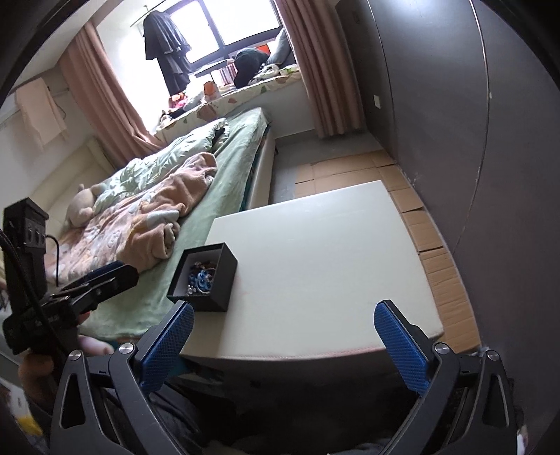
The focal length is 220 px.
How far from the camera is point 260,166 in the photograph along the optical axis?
114.2cm

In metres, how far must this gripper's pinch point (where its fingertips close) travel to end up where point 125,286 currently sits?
0.124

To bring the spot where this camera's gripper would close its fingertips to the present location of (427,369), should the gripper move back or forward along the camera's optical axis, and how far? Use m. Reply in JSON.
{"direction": "back", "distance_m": 0.075}

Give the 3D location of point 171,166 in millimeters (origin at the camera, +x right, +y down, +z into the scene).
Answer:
(-560, -377, 935)

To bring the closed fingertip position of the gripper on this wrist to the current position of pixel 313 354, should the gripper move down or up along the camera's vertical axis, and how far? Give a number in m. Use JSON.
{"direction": "down", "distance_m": 0.117}

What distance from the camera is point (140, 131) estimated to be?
1.622 metres

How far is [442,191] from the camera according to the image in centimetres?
69.0

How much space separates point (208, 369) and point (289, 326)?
28.3cm

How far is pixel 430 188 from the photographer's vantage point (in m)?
0.804

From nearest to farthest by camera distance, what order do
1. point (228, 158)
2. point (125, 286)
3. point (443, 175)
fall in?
point (125, 286) < point (443, 175) < point (228, 158)

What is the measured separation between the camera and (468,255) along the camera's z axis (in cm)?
55.7

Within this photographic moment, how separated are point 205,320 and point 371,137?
1.767 metres

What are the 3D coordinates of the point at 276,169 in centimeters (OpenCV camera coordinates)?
(-5.2, -55.8, 161.4)

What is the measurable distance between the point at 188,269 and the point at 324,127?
1.630m

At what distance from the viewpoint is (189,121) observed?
5.451 ft

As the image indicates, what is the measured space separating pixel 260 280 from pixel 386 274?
0.216 m

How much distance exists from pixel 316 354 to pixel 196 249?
0.303 metres

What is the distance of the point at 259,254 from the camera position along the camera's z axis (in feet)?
1.409

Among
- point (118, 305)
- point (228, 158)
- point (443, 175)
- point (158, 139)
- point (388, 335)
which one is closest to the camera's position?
point (388, 335)

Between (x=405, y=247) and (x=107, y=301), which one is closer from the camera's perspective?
(x=405, y=247)

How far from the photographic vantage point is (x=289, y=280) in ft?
1.194

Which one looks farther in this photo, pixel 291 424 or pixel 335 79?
pixel 335 79

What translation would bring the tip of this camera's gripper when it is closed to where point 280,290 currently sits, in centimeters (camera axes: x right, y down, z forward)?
(-0.5, 4.7, 22.7)

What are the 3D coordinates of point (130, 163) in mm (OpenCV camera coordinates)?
(-1144, -582, 1247)

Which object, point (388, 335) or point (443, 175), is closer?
point (388, 335)

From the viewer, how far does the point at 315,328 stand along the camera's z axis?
11.42 inches

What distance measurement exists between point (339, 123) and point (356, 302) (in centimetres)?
166.2
